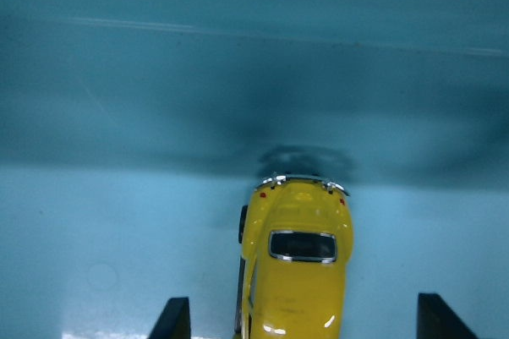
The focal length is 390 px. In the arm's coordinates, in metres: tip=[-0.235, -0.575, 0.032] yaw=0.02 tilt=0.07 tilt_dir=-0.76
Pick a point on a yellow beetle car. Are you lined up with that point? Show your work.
Yellow beetle car: at (292, 291)
Spot straight below the gripper: (302, 308)
Gap right in the picture ≈ -0.006 m
Gap up in the picture ≈ 0.017 m
Picture right, in the arm's axes = (cos(yaw), sin(yaw)) = (cos(0.02), sin(0.02)) = (1.000, 0.020)
Picture up, in the arm's axes = (-sin(yaw), cos(yaw)) = (-0.020, 1.000)
Move = gap right * picture right + gap up * picture up = -0.006 * (1.000, 0.020) + 0.017 * (-0.020, 1.000) = (-0.006, 0.017) m
Goal = tip + move = (-0.235, -0.575) + (-0.006, 0.017) = (-0.241, -0.558) m
Length of the move = sqrt((-0.006)^2 + 0.017^2) = 0.018 m
Lined up (within 0.02 m)? 0.018 < 0.02, so yes
